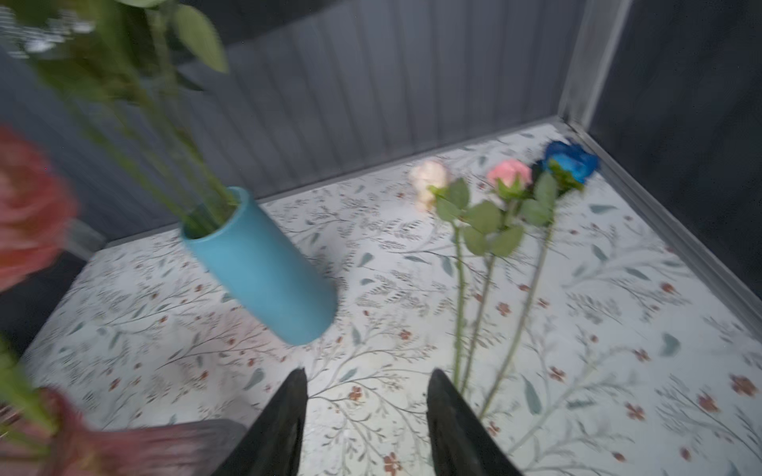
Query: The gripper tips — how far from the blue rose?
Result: 418mm
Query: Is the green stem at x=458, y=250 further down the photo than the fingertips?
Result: no
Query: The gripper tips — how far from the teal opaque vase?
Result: 199mm
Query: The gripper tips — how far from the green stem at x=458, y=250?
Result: 331mm
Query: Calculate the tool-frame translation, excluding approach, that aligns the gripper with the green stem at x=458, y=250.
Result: 130mm to the right, 110mm down
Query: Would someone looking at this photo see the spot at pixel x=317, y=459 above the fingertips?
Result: no
